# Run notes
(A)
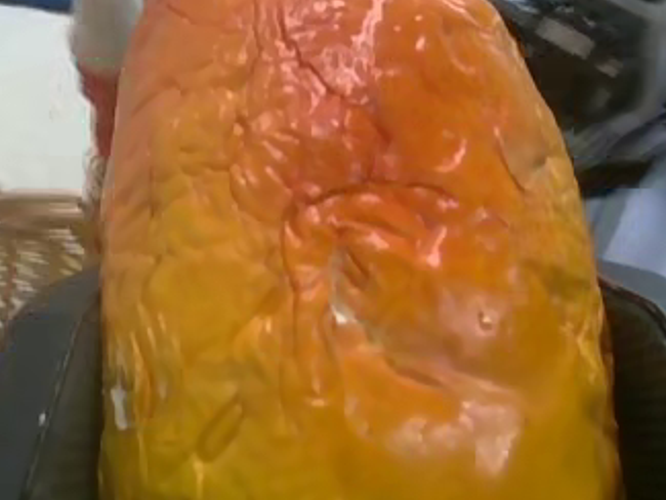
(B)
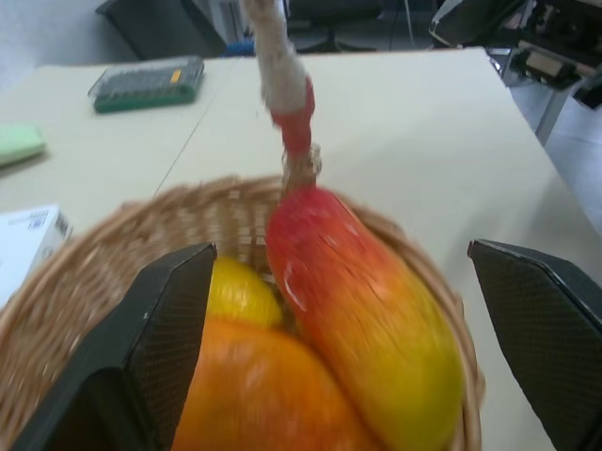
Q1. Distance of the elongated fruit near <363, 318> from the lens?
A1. 130 millimeters

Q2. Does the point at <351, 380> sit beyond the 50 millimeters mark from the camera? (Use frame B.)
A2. Yes

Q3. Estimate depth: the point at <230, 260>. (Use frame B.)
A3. 235 millimeters

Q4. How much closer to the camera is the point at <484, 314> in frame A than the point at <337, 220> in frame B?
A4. 96 millimeters

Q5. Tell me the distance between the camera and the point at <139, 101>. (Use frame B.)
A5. 530 millimeters

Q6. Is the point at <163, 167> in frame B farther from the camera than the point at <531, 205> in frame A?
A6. Yes

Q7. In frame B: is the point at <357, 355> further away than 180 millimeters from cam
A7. No

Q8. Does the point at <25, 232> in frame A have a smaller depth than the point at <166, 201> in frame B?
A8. No

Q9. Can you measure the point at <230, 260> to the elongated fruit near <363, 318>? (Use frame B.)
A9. 125 millimeters

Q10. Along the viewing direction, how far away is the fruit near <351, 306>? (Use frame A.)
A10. 67 millimeters

